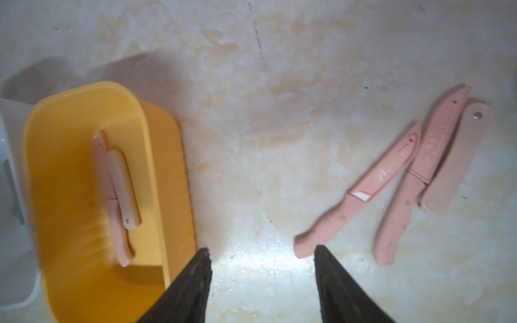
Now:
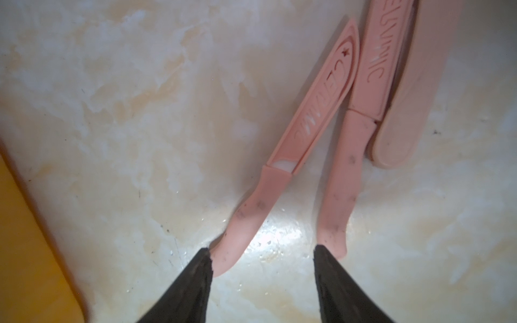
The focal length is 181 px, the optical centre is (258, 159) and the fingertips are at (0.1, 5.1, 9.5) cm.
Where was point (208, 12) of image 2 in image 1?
[330, 101]
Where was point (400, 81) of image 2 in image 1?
[443, 163]
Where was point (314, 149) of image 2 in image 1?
[383, 191]
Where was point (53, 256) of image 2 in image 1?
[192, 221]
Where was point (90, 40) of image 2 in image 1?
[256, 101]
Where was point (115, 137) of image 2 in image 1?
[254, 156]
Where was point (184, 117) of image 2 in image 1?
[301, 154]
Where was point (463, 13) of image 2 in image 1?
[488, 133]
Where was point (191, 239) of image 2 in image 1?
[285, 230]
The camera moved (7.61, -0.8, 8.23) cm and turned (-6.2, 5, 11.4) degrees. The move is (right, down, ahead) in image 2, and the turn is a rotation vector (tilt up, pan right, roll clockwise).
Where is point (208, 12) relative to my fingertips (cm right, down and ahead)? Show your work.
In image 1: (330, 101)
Lens distortion: small
Without the rotation = (330, 101) rotated by (6.2, -5, -11.4) degrees = (300, 69)
Shift in x = 300 − 208 = 92 px
Pixels from centre = 300 − 258 = 42 px
Depth = (focal length × move right − pixels from centre × move ahead) / shift = (181 × 7.61 − 42 × 8.23) / 92 = (1377.41 − 345.66) / 92 = 1031.75 / 92 = 11.2 cm
Right of the camera ≈ -3.1 cm
Down from the camera ≈ -8.5 cm
From the fingertips = (right, down, depth) − fingertips = (-3.1, -8.5, 11.2) − (0.1, 5.1, 9.5) = (-3.2, -13.6, 1.7) cm
Is that point where the fingertips would close? no
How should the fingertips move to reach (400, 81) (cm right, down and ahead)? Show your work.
In image 1: (443, 163)
Lens distortion: small, but non-square pixels can throw off triangulation
Estimated depth ≈ 10.3 cm
Right of the camera ≈ 8.1 cm
Down from the camera ≈ -4.1 cm
From the fingertips = (right, down, depth) − fingertips = (8.1, -4.1, 10.3) − (0.1, 5.1, 9.5) = (8.0, -9.2, 0.8) cm
Is that point where the fingertips would close? no
